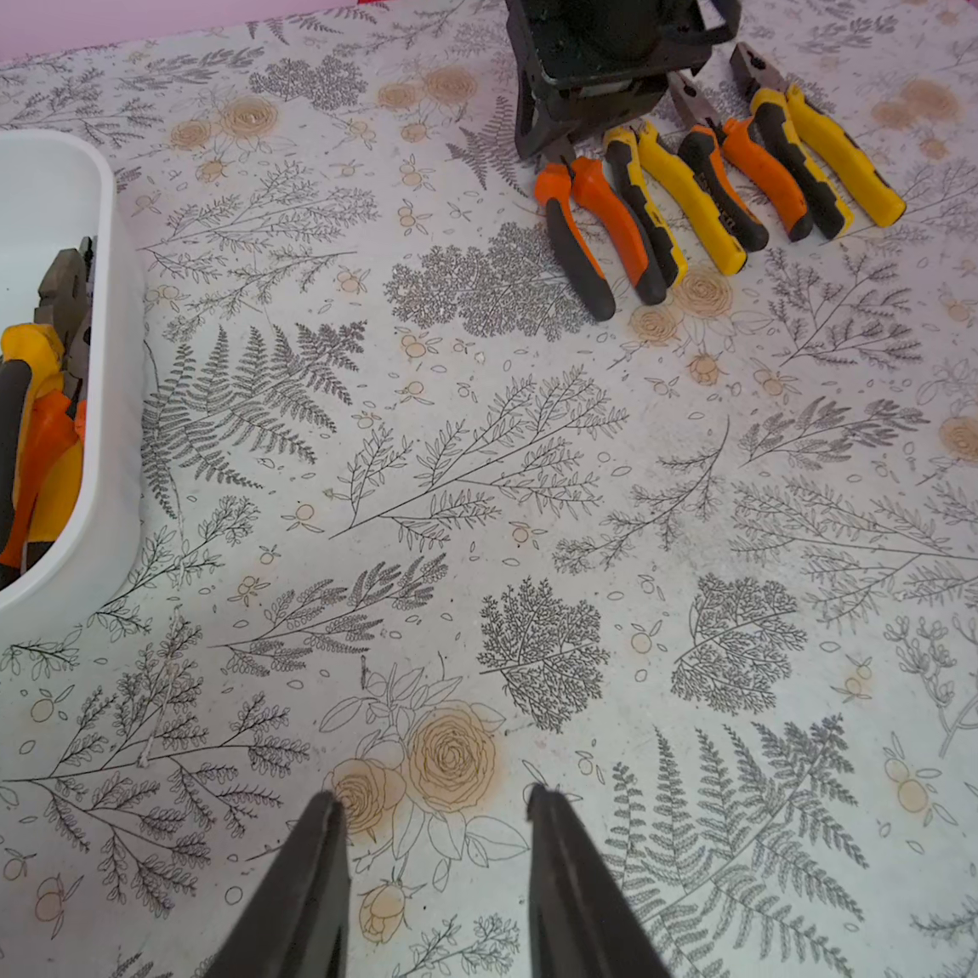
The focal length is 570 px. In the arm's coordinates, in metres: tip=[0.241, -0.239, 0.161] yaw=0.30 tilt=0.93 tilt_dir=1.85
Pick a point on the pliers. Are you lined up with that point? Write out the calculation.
Pliers: at (788, 122)
Spot straight below the gripper: (444, 798)
Error right in the picture ≈ 0.220 m
Error up in the picture ≈ 0.367 m
Picture right, in the arm's axes = (cos(yaw), sin(yaw)) = (cos(0.30), sin(0.30)) = (0.955, 0.296)
Picture up, in the arm's axes = (-sin(yaw), cos(yaw)) = (-0.296, 0.955)
Move = error right × picture right + error up × picture up = 0.220 × (0.955, 0.296) + 0.367 × (-0.296, 0.955) = (0.101, 0.416) m
Target = tip + move = (0.241, -0.239) + (0.101, 0.416) = (0.342, 0.177) m
Length of the move = √(0.101² + 0.416²) = 0.428 m
Lined up (within 0.02 m)? 0.428 ≥ 0.02, so no
